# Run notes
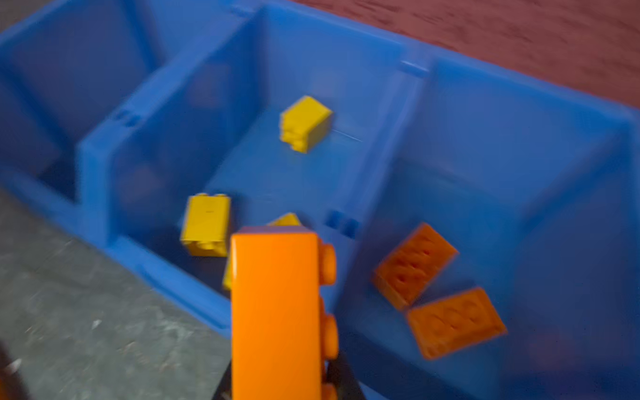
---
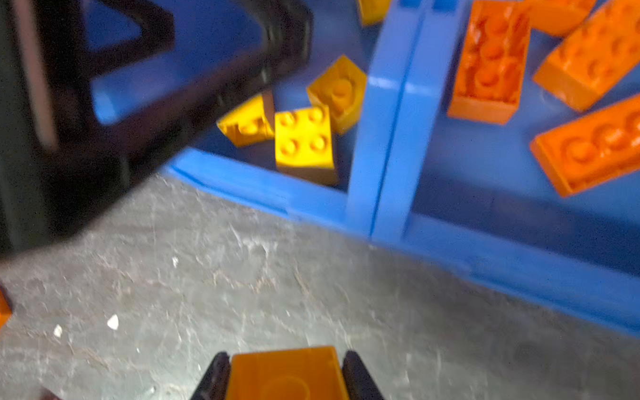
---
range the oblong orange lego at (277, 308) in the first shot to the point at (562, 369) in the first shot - 0.202 m
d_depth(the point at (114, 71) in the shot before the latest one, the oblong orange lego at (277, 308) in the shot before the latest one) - 0.258 m
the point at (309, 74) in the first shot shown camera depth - 0.316 m
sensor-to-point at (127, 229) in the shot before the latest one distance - 0.223 m
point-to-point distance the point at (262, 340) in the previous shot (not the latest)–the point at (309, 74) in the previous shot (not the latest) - 0.285 m
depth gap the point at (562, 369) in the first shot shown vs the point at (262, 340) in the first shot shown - 0.128 m
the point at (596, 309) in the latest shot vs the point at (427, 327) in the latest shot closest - the point at (596, 309) in the latest shot
